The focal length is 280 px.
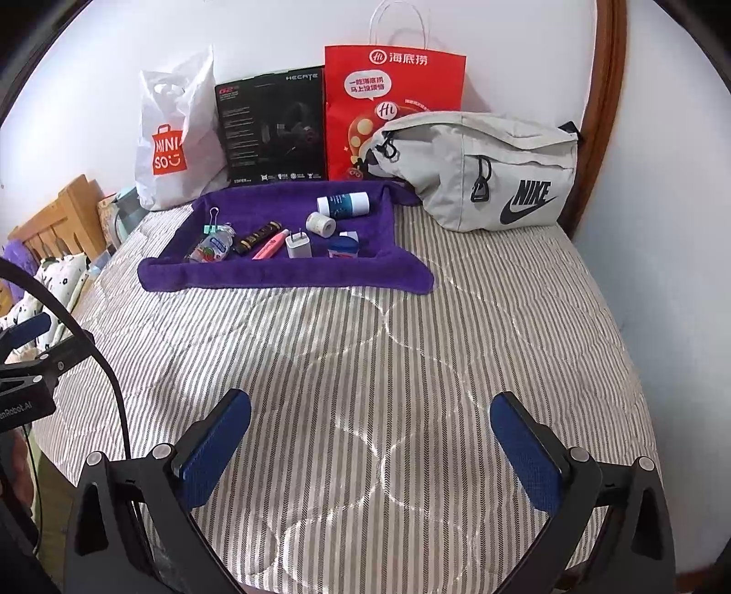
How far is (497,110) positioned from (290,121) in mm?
423

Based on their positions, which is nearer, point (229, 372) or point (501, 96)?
point (229, 372)

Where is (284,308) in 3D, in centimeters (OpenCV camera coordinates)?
(-9.7, -0.2, 30.6)

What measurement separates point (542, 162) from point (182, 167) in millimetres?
642

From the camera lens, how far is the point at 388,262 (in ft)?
0.99

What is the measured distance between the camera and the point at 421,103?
36.4 cm

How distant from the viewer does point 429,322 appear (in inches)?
11.67

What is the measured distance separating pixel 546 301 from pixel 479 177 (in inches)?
7.46

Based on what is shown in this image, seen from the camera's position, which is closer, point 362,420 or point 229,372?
point 362,420

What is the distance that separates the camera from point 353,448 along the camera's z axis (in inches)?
8.35

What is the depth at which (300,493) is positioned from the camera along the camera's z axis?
0.18m

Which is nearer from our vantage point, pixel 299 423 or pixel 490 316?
pixel 299 423

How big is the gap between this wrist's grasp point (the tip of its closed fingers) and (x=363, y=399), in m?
0.12

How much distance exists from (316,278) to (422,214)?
0.23 meters

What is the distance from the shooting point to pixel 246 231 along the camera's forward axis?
0.40 meters

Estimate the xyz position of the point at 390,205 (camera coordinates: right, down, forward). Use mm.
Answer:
(29, -151, 386)

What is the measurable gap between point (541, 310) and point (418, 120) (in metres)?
0.30

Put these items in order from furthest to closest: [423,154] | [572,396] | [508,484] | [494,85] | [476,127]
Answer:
[494,85], [423,154], [476,127], [572,396], [508,484]

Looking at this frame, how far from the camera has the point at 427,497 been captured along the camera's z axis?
0.606 ft

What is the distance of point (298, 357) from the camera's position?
0.27 meters

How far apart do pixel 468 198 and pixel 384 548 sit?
0.41m

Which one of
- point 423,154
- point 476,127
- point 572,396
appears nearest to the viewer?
point 572,396

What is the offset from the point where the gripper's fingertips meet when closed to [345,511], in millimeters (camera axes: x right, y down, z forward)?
(-21, 119, 48)

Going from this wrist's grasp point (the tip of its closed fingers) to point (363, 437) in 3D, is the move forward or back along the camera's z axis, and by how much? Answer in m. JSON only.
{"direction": "forward", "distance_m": 0.089}

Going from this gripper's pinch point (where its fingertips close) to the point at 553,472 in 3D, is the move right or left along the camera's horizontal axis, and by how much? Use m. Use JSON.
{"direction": "right", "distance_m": 0.051}

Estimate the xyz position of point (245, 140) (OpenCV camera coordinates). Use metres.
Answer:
(-0.242, -0.328, 0.429)

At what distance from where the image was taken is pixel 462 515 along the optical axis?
0.566 feet
